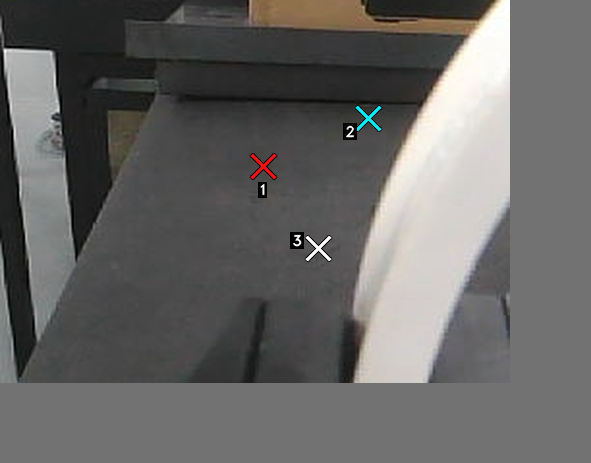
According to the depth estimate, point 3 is 73.1 cm from the camera.
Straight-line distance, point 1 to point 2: 13.7 cm.
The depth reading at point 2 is 91.9 cm.
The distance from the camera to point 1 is 84.1 cm.
